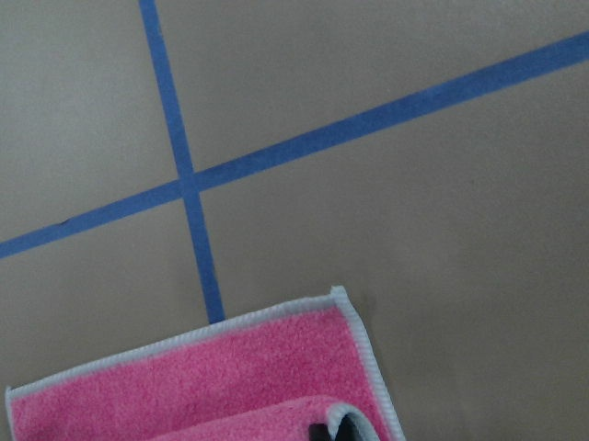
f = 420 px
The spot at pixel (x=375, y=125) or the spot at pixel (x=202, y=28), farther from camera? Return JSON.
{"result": "spot at pixel (x=202, y=28)"}
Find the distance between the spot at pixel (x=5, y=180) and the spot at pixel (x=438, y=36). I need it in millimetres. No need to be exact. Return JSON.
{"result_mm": 275}
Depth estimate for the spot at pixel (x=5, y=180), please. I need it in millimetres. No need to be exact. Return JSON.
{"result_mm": 278}
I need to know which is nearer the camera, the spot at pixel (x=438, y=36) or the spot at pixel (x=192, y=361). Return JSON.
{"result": "spot at pixel (x=438, y=36)"}
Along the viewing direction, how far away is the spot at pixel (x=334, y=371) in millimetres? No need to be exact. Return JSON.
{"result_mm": 190}
